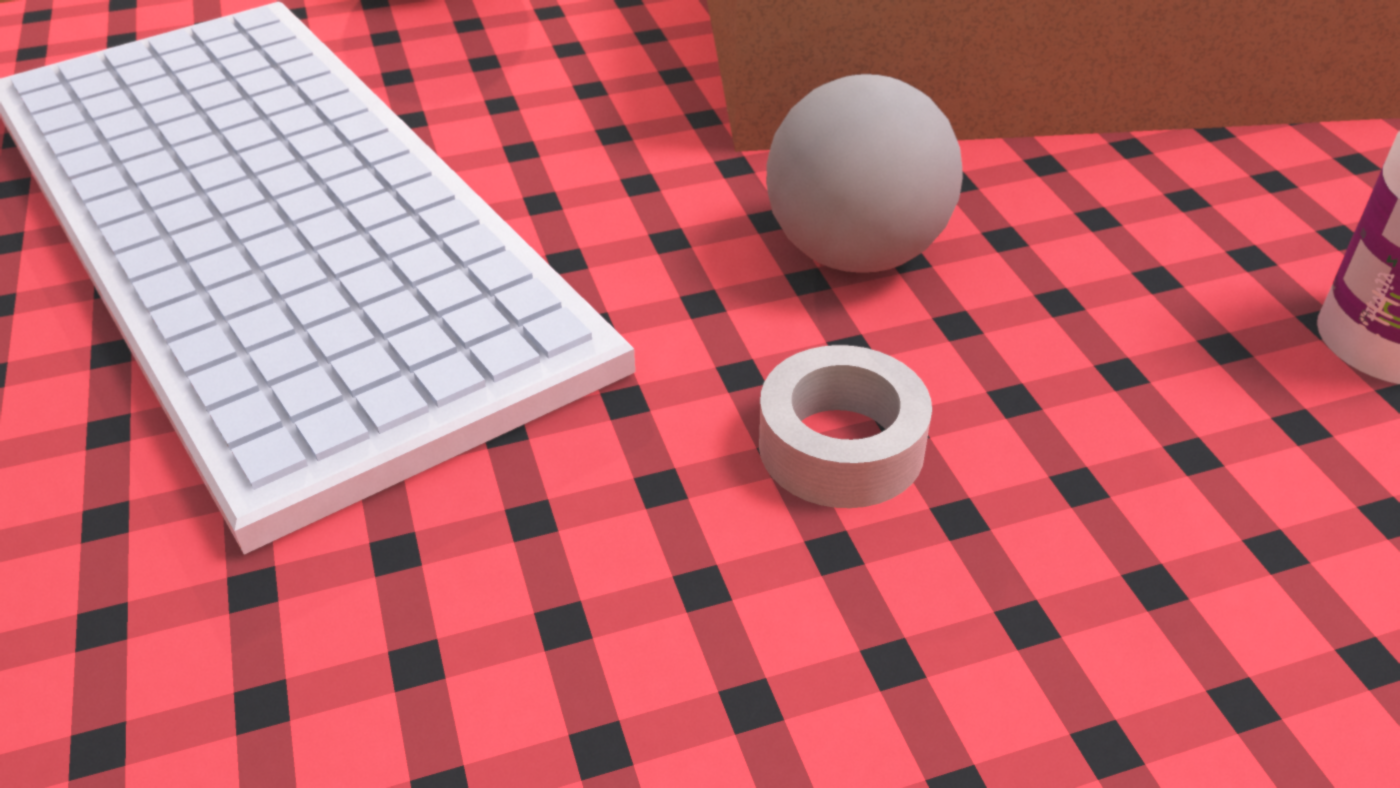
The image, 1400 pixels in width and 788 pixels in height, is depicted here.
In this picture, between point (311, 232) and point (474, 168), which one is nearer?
point (311, 232)

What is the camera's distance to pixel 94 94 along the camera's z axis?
50.1 centimetres

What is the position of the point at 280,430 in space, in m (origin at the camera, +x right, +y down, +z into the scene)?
(-0.122, 0.011, 0.357)

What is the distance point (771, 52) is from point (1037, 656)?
0.836 feet

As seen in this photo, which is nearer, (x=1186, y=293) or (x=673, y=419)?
(x=673, y=419)

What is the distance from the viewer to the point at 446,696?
1.019 feet

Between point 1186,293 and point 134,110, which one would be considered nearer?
point 1186,293

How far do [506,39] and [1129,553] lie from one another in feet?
1.22

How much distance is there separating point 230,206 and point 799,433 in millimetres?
230

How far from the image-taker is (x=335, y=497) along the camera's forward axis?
0.35 m

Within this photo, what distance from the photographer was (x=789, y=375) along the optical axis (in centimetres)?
36.9

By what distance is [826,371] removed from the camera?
37.3cm

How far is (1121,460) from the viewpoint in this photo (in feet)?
1.21

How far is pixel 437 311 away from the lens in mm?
396

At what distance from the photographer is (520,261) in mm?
415

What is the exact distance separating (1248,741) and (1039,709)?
50 mm

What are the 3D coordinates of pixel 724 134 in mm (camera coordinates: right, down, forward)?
(10, -107, 505)
